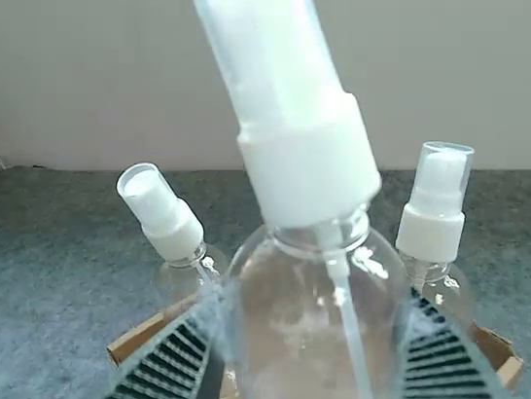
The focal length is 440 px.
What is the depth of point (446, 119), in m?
0.373
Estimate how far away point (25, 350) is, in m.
0.306
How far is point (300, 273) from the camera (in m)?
0.101
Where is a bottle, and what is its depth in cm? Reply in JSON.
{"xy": [432, 218], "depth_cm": 16.6}
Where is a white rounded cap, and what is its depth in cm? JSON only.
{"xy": [171, 226], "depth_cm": 18.4}
